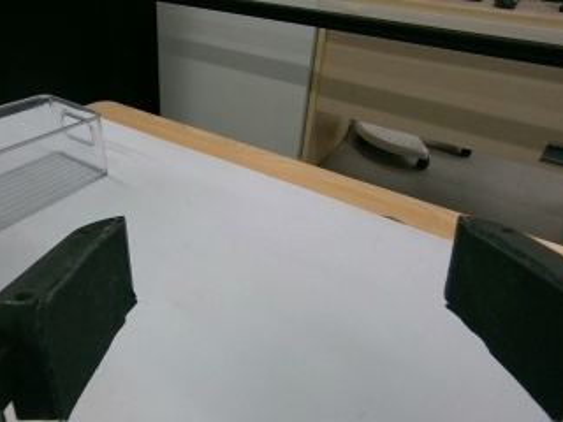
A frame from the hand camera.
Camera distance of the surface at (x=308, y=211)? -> 0.416 m
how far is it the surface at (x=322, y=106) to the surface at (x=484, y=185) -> 0.891 m
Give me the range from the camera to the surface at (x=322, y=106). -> 1.541 m
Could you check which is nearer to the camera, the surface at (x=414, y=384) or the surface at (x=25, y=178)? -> The surface at (x=414, y=384)
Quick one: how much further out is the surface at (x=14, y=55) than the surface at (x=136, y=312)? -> 0.777 m
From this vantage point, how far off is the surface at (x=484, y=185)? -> 1.845 m
